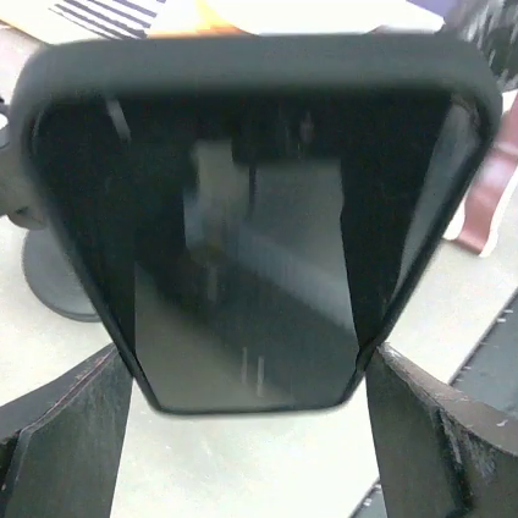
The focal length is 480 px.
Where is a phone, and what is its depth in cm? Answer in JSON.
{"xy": [248, 194], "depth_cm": 7.4}
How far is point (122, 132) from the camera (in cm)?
6.3
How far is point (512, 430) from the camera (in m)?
0.081
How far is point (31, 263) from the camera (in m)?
0.377
